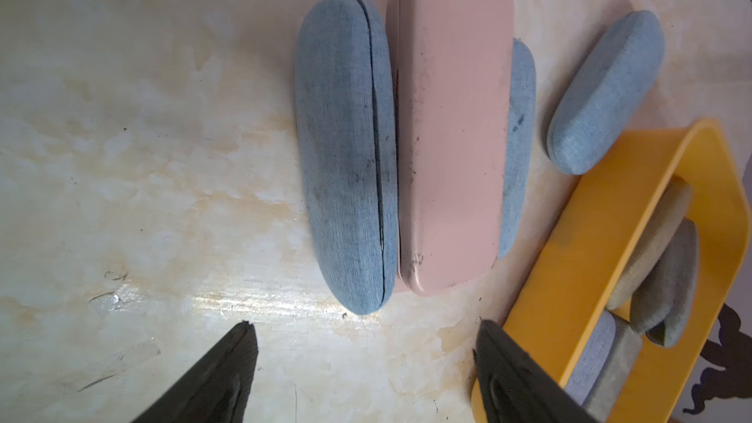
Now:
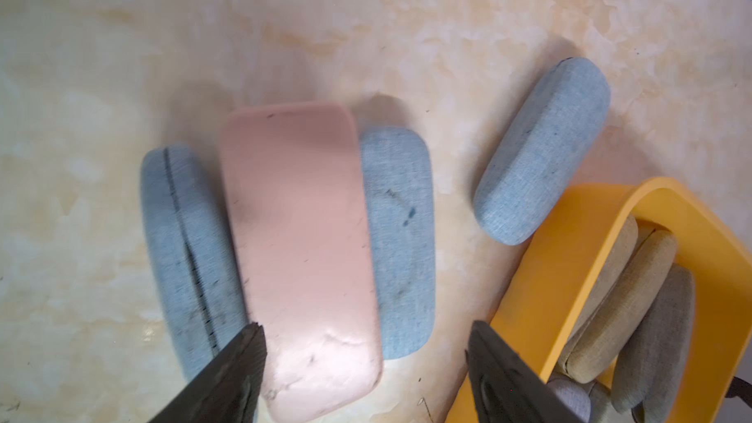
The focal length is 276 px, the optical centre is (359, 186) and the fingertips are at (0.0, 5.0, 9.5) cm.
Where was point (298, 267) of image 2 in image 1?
[456, 135]
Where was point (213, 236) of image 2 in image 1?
[390, 90]
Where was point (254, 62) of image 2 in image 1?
out of view
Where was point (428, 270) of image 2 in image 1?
[524, 179]
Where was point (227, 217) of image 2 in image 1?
[401, 74]
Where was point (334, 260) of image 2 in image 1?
[482, 136]
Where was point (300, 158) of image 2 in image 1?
[475, 25]
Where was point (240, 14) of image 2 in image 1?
out of view
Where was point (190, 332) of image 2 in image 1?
[365, 181]
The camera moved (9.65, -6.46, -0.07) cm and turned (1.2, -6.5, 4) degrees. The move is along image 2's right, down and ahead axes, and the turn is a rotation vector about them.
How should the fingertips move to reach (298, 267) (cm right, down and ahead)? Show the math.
In image 1: (456, 135)
Lens distortion: small
With the camera's turn undone = (456, 135) rotated by (-1.2, 6.5, -4) degrees = (488, 131)
Disparity in x = 488 - 298 = 190 px
Pixels from centre = 488 - 359 = 129 px
Depth = (focal length · move right - pixels from centre · move ahead) / disparity = (276 · 9.65 - 129 · (-0.07)) / 190 = (2663.4 - (-9.03)) / 190 = 2672.43 / 190 = 14.1 cm
Right of the camera ≈ -3.1 cm
Down from the camera ≈ 3.9 cm
Offset = (right, down, depth) - fingertips = (-3.1, 3.9, 14.1) - (0.0, 5.0, 9.5) = (-3.1, -1.1, 4.6) cm
Between the fingers? no
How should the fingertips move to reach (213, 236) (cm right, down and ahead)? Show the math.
In image 1: (390, 90)
Lens distortion: small
With the camera's turn undone = (390, 90) rotated by (-1.2, 6.5, -4) degrees = (415, 92)
Disparity in x = 415 - 213 = 202 px
Pixels from centre = 415 - 359 = 56 px
Depth = (focal length · move right - pixels from centre · move ahead) / disparity = (276 · 9.65 - 56 · (-0.07)) / 202 = (2663.4 - (-3.92)) / 202 = 2667.32 / 202 = 13.2 cm
Right of the camera = (x - centre x) · depth / focal length = (213 - 359) · 13.2 / 276 = -7.0 cm
Down from the camera = (y - centre y) · depth / focal length = (236 - 186) · 13.2 / 276 = 2.4 cm
Offset = (right, down, depth) - fingertips = (-7.0, 2.4, 13.2) - (0.0, 5.0, 9.5) = (-7.0, -2.6, 3.7) cm
Between the fingers? no
